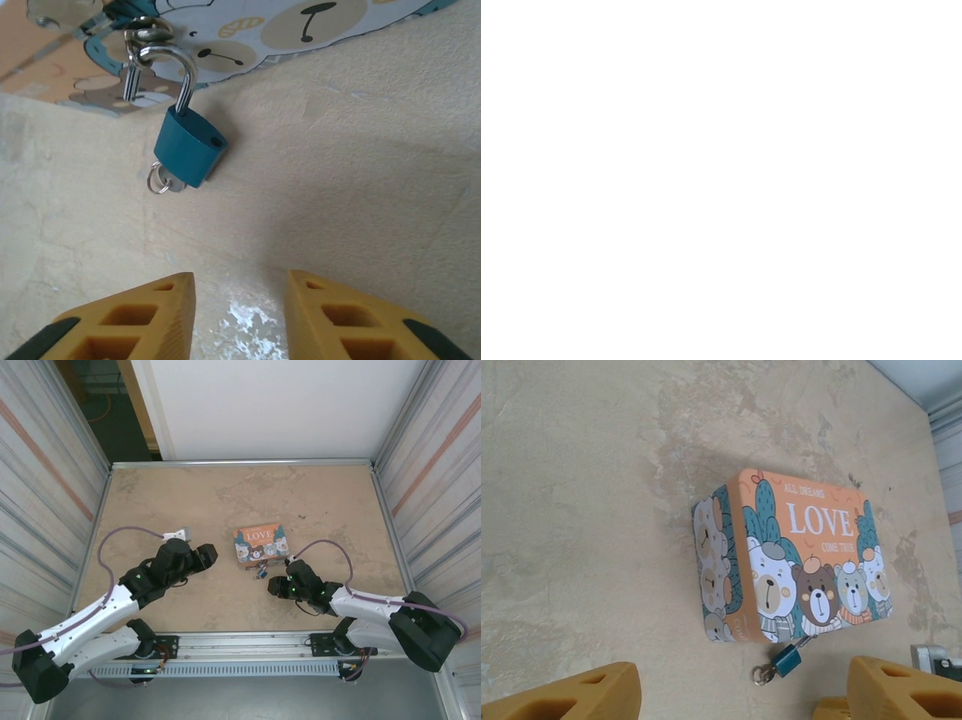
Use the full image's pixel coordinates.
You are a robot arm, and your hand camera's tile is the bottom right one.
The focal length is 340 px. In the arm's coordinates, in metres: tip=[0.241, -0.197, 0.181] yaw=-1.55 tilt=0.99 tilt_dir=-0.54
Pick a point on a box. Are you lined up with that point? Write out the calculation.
Box: pixel (810, 531)
Where the gripper would land if lowered vertically: (579, 669)
Error right in the picture ≈ 0.144 m
Error up in the picture ≈ 0.109 m
Picture right, in the arm's axes = (cos(yaw), sin(yaw)) = (cos(-1.55), sin(-1.55)) = (0.021, -1.000)
Picture up, in the arm's axes = (-sin(yaw), cos(yaw)) = (1.000, 0.021)
Move = error right × picture right + error up × picture up = 0.144 × (0.021, -1.000) + 0.109 × (1.000, 0.021) = (0.112, -0.142) m
Goal = tip + move = (0.241, -0.197) + (0.112, -0.142) = (0.353, -0.339) m
Distance to move = √(0.112² + (-0.142)²) = 0.181 m
Lined up (within 0.02 m)? 0.181 ≥ 0.02, so no
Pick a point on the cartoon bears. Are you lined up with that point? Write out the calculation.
Cartoon bears: pixel (814, 597)
Where the gripper would land if lowered vertically: (579, 669)
Error right in the picture ≈ 0.144 m
Error up in the picture ≈ 0.054 m
Picture right, in the arm's axes = (cos(yaw), sin(yaw)) = (cos(-1.55), sin(-1.55)) = (0.021, -1.000)
Picture up, in the arm's axes = (-sin(yaw), cos(yaw)) = (1.000, 0.021)
Move = error right × picture right + error up × picture up = 0.144 × (0.021, -1.000) + 0.054 × (1.000, 0.021) = (0.057, -0.143) m
Goal = tip + move = (0.241, -0.197) + (0.057, -0.143) = (0.298, -0.340) m
Distance to move = √(0.057² + (-0.143)²) = 0.154 m
Lined up (within 0.02 m)? 0.154 ≥ 0.02, so no
